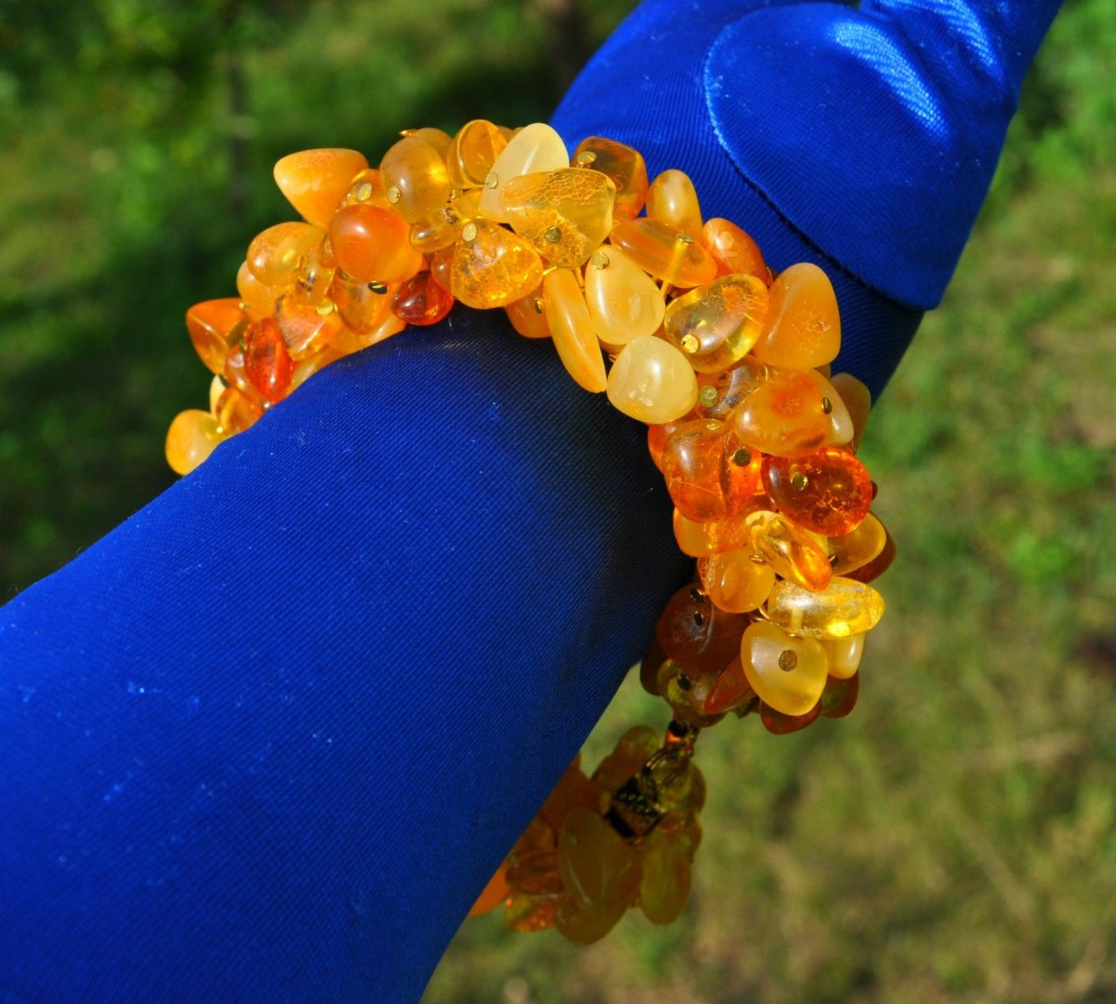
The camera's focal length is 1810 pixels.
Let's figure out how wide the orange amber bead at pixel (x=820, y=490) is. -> 1 cm
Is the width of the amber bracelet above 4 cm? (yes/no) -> yes
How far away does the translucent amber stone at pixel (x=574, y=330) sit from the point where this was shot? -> 19 cm
